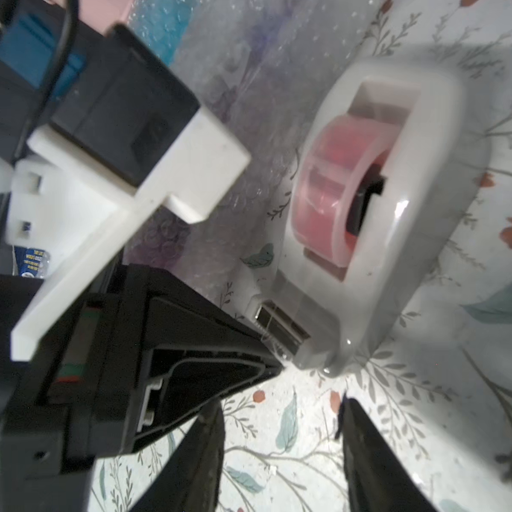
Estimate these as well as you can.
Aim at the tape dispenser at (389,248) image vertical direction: up
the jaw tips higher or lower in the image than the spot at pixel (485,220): lower
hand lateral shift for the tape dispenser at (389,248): right 3.3 centimetres
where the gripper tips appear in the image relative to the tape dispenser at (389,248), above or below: below
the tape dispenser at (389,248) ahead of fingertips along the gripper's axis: 2.3 centimetres
